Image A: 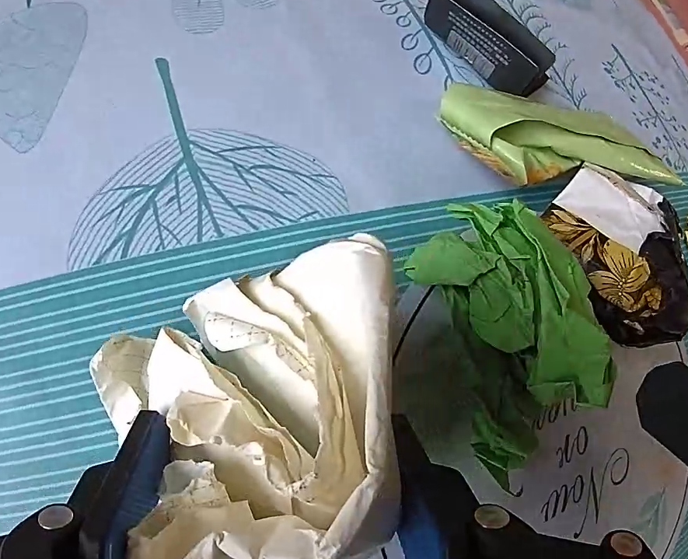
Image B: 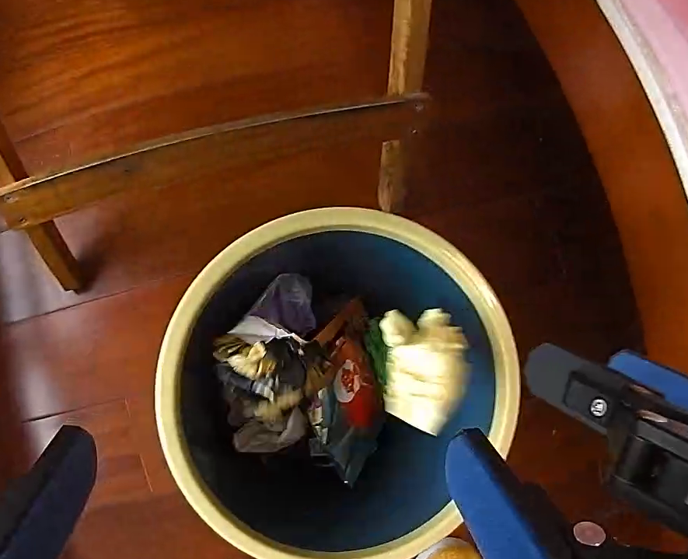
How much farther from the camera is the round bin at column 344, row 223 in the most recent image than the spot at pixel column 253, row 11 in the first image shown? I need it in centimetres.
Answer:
11.5 centimetres
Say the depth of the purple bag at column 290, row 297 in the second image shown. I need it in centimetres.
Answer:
40.6 centimetres
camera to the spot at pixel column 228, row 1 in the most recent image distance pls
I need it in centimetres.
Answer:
60.5 centimetres
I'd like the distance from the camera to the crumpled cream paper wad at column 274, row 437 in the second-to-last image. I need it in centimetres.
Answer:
9.6 centimetres
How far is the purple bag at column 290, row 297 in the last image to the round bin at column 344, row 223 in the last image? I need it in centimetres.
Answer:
11.5 centimetres
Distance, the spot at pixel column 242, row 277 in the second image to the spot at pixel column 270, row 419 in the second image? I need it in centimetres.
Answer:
12.6 centimetres
